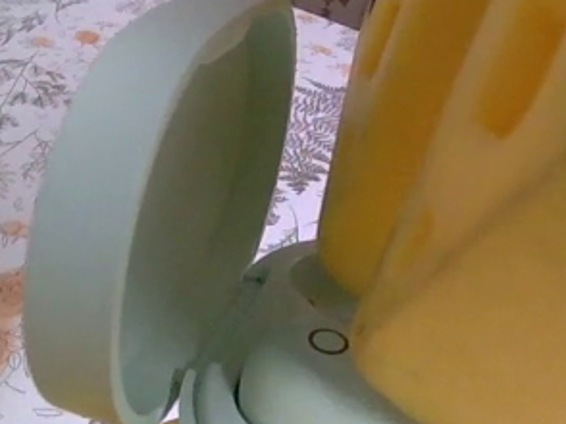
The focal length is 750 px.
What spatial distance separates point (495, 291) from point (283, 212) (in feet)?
1.48

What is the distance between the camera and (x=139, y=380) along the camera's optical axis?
0.252ft

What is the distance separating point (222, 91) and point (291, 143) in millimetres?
467

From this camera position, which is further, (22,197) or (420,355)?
(22,197)

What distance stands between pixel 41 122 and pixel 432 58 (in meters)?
0.49

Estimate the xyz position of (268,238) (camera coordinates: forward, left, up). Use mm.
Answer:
(473, 8, -16)

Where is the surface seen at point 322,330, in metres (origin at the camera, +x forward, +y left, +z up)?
(0.076, -0.004, -0.012)

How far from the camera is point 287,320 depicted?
78mm

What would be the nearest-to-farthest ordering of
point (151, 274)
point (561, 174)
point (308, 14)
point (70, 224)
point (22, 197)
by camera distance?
1. point (561, 174)
2. point (70, 224)
3. point (151, 274)
4. point (22, 197)
5. point (308, 14)

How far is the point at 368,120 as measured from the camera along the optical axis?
7.9 cm

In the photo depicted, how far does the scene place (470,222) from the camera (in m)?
0.04

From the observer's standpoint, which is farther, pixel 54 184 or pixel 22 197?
pixel 22 197

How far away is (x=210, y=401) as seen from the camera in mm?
73

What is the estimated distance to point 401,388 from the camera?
5.9 centimetres

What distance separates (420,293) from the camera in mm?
48

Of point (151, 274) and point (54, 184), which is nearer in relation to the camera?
point (54, 184)

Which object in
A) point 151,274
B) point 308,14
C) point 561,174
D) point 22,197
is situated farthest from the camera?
point 308,14

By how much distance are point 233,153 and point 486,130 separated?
6.0 cm

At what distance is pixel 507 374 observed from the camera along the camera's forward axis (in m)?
0.05

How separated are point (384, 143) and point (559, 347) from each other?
3.8 centimetres

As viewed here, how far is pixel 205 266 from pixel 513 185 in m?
0.07

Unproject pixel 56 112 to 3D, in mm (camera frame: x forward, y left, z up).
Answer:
(545, 159, 71)

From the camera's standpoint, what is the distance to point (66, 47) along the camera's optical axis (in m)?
0.61
